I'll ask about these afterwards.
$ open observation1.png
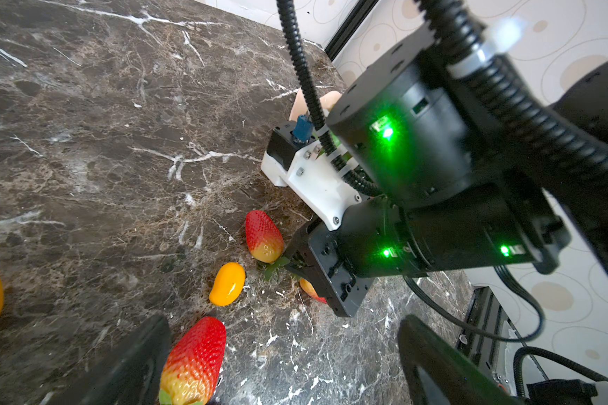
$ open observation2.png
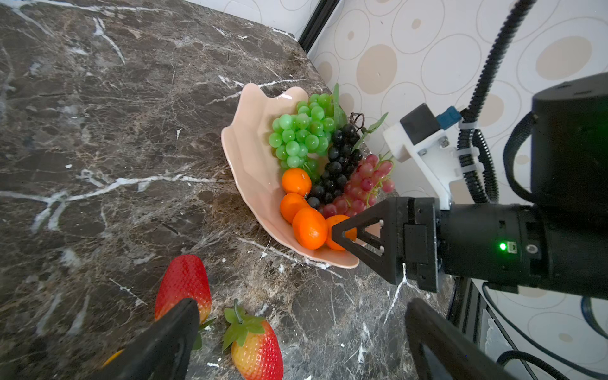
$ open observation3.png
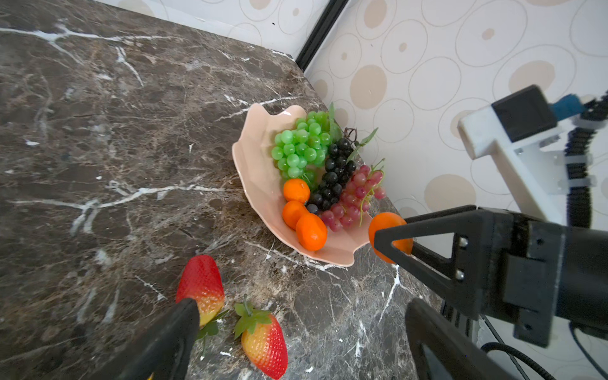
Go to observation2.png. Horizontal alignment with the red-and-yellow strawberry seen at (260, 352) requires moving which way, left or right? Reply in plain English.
Measured against the claw, the red-and-yellow strawberry seen at (260, 352) lies left.
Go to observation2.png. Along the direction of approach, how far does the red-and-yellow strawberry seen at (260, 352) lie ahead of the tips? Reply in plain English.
Only counting the approach direction, the red-and-yellow strawberry seen at (260, 352) is forward of the fingertip plane by 4.0 cm.
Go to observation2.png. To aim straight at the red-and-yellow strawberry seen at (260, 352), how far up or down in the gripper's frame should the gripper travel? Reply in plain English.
In the tool frame, the up-or-down offset from the tool line to the red-and-yellow strawberry seen at (260, 352) is 10.4 cm down.
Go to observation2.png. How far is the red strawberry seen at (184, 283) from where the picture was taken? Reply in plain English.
Seen from the camera, the red strawberry seen at (184, 283) lies at a depth of 17.2 cm.
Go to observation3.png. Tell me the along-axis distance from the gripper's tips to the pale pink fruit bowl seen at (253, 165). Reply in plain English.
In the gripper's forward direction, the gap from the tips to the pale pink fruit bowl seen at (253, 165) measures 22.2 cm.
